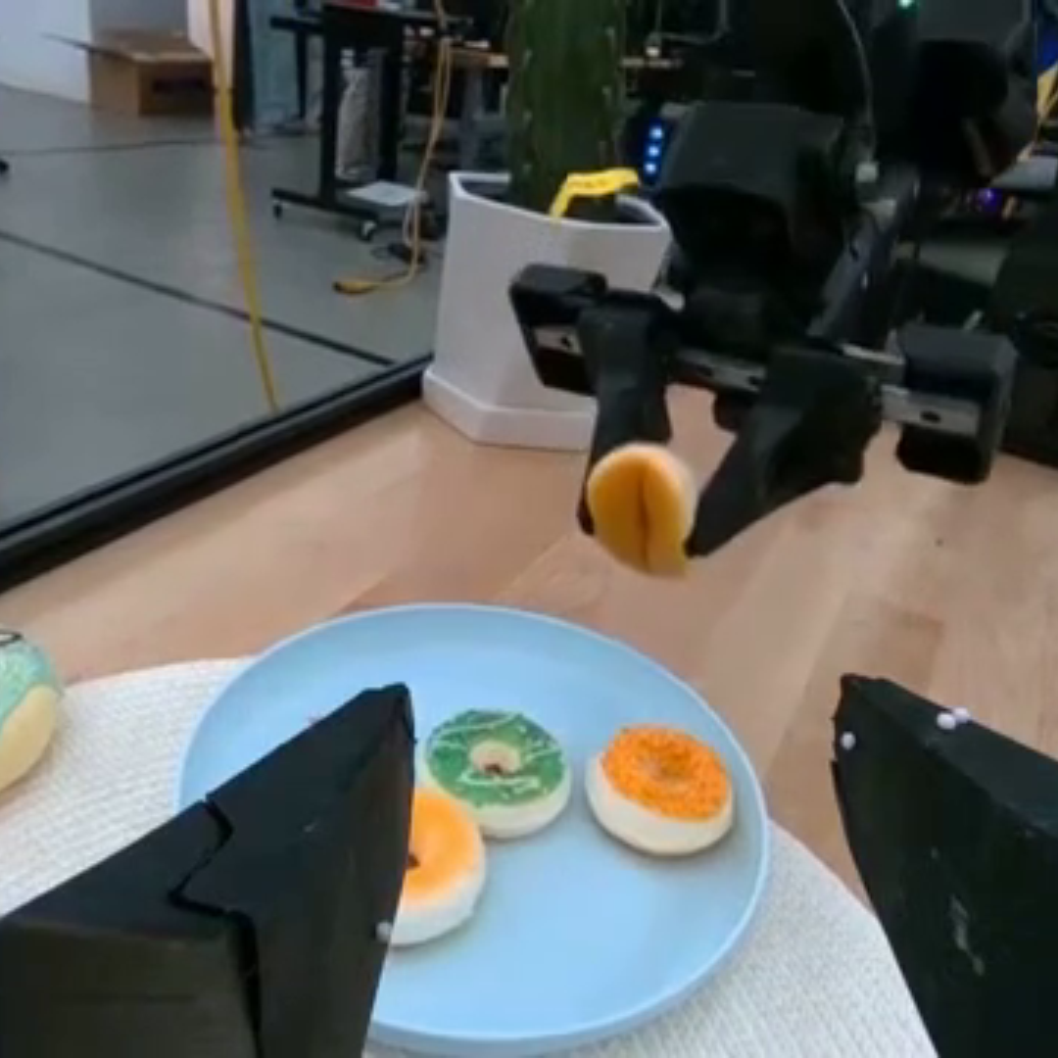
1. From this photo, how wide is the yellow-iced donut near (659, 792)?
approximately 4.7 cm
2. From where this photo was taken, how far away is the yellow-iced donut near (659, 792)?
approximately 30.9 cm
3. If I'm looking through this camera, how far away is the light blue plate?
approximately 28.5 cm
